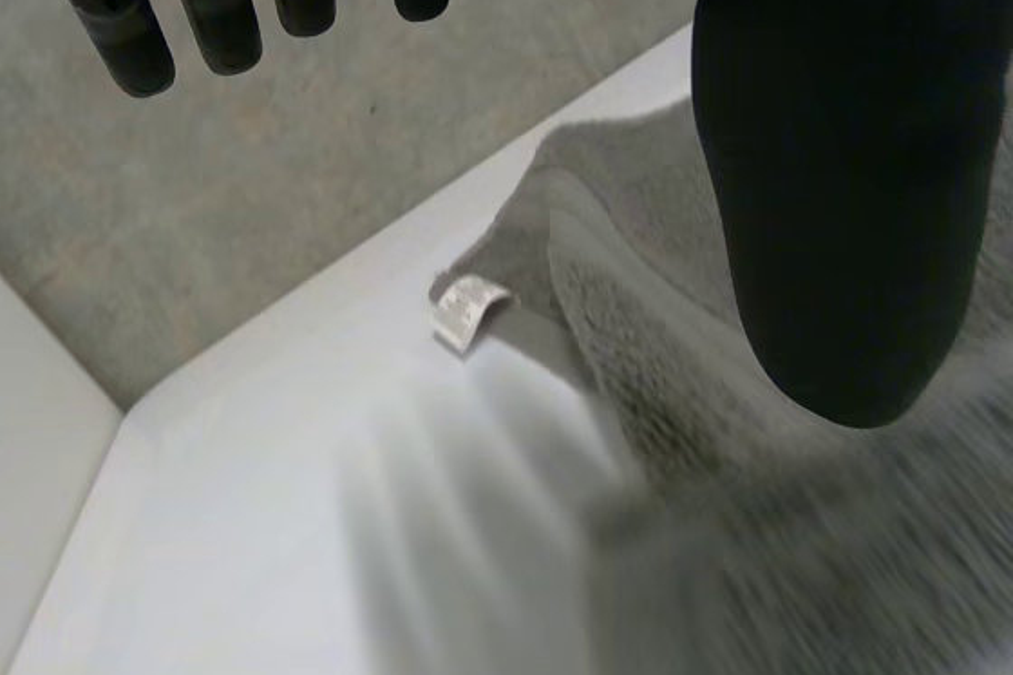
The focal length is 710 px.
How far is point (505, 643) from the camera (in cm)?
19.9
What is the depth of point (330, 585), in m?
0.27
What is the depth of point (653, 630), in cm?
17.4
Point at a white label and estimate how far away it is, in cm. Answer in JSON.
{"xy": [460, 313], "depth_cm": 35.7}
